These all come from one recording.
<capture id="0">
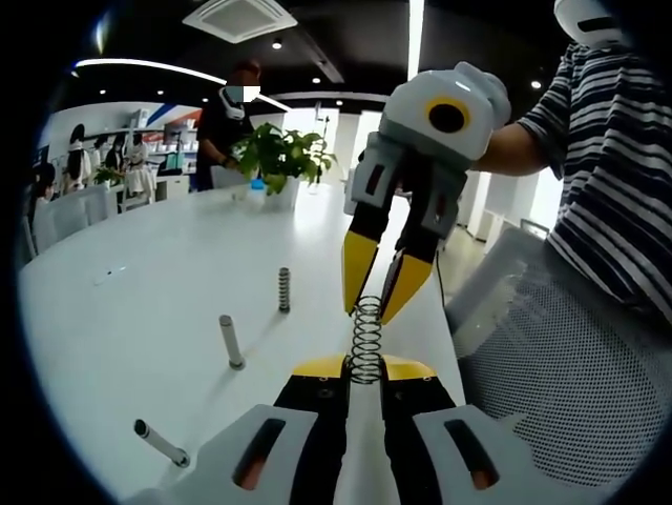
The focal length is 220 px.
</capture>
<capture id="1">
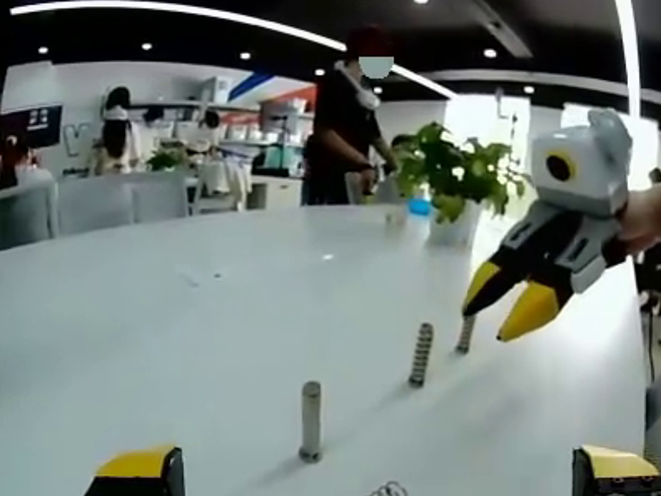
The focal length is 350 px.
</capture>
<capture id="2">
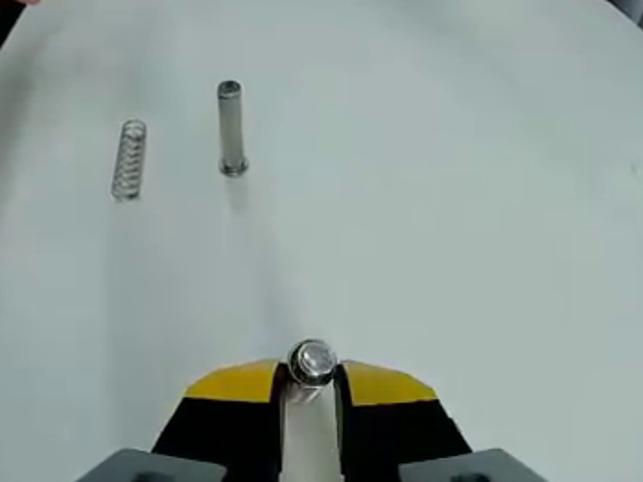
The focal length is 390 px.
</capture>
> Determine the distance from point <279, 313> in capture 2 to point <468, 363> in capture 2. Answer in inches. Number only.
3.9
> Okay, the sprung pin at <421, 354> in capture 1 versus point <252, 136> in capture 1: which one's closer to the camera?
sprung pin at <421, 354> in capture 1
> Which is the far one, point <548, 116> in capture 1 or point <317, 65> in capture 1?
point <317, 65> in capture 1
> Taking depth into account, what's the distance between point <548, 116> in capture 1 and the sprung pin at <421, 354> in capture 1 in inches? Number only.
194.5
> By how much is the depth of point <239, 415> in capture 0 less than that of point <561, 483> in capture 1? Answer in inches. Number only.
1.4
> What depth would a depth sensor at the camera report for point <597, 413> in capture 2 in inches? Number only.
6.7
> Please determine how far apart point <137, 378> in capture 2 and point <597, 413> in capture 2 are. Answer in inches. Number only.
9.7
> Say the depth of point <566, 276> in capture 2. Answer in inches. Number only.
8.7
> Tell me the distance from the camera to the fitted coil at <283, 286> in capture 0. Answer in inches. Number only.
9.7
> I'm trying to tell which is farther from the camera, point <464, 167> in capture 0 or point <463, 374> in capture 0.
point <463, 374> in capture 0
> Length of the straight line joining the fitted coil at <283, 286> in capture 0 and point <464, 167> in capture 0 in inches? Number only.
8.7
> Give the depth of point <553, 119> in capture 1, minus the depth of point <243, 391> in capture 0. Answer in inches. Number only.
144.5
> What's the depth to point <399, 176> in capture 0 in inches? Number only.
6.0
